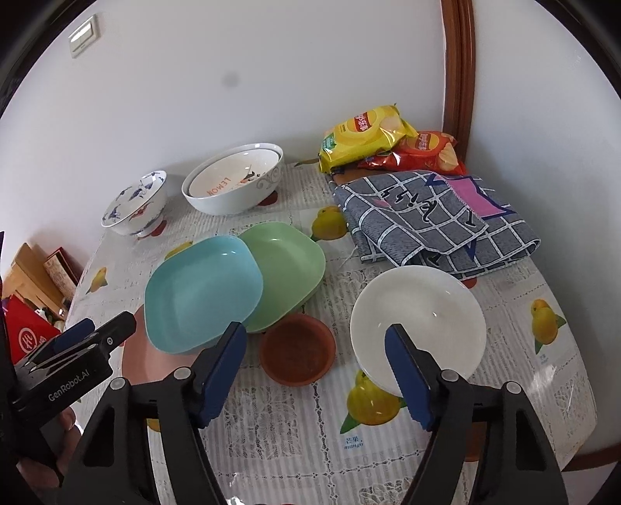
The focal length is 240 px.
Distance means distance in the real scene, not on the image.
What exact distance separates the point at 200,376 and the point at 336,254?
0.840 ft

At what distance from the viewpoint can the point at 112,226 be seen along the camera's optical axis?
32.5 centimetres

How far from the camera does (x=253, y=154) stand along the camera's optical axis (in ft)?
1.460

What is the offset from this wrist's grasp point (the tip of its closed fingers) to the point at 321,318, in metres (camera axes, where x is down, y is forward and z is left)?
(0.022, 0.128, -0.005)

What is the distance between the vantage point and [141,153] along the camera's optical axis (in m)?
0.406

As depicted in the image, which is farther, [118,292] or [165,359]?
[118,292]

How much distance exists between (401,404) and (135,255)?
0.502 metres

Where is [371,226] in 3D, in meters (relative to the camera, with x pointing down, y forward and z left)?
(-0.044, 0.264, -0.064)

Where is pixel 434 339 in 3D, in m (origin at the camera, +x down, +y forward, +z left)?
(0.074, 0.209, -0.119)

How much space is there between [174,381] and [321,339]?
0.166m

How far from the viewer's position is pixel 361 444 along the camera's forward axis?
0.169m

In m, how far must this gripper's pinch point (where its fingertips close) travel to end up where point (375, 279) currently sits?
0.101

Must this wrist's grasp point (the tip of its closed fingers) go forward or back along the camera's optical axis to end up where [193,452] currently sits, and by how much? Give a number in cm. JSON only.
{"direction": "back", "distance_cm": 8.9}

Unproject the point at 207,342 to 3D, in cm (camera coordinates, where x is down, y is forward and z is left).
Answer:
(6.8, 18.8, 9.5)

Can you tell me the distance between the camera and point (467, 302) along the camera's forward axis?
0.613ft

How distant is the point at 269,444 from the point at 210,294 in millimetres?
174

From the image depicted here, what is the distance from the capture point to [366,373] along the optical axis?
0.160m

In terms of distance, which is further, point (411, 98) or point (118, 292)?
point (411, 98)

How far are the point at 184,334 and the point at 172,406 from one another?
19.8cm

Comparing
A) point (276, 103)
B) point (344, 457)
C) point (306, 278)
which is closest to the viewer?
point (344, 457)

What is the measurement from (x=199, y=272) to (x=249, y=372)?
136 mm

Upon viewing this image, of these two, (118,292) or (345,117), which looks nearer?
(118,292)

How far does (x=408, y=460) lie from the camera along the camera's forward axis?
150 mm

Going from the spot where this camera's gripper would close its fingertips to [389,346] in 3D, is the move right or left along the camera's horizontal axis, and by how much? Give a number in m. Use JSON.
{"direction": "right", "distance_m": 0.033}

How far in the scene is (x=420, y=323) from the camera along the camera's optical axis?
0.221 meters

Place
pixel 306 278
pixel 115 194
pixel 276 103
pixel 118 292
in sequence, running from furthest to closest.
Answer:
1. pixel 115 194
2. pixel 276 103
3. pixel 118 292
4. pixel 306 278

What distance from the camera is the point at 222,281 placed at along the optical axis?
261 millimetres
